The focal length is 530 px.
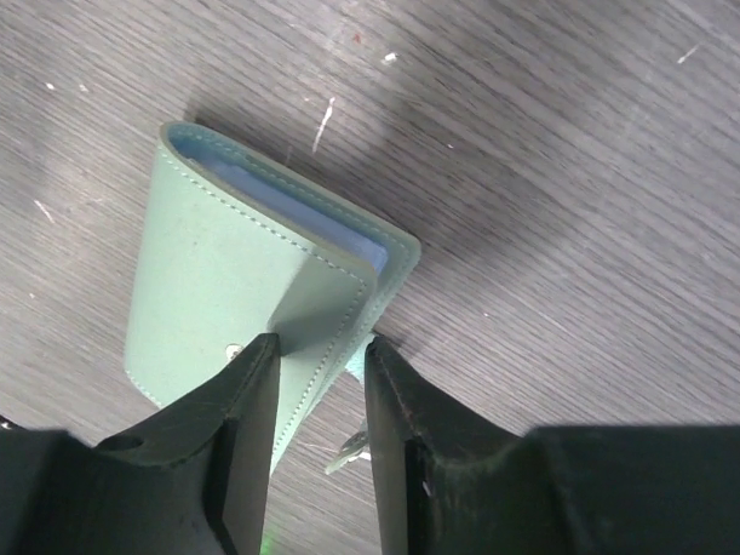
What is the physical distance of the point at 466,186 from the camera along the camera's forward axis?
0.464 feet

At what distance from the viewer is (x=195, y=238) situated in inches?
5.47

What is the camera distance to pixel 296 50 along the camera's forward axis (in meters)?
0.129

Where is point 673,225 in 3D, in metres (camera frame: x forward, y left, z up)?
(0.136, -0.076, 0.013)

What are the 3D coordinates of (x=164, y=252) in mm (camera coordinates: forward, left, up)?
(147, 59, 7)

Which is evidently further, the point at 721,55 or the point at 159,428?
the point at 721,55

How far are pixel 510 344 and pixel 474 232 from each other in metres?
0.044

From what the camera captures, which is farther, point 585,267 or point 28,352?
point 28,352

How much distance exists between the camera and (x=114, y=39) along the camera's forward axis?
0.137 metres

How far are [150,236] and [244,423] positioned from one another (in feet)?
0.274

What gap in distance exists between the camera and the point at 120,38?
0.446ft

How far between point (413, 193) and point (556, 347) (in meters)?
0.068

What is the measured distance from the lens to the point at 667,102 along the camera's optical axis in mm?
120

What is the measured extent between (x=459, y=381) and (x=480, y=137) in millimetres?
88

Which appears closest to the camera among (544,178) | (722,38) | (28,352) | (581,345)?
(722,38)

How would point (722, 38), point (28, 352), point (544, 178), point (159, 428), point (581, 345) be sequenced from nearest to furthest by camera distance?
point (159, 428)
point (722, 38)
point (544, 178)
point (581, 345)
point (28, 352)

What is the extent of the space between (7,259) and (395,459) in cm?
19.5

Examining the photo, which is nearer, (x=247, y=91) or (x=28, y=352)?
(x=247, y=91)

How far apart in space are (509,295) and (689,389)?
6.3cm

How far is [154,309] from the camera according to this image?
0.161 meters

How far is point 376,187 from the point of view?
0.483 feet

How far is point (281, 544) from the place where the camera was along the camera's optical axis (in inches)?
11.67

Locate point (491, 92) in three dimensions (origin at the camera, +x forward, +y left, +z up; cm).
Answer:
(12.6, -2.8, 4.4)
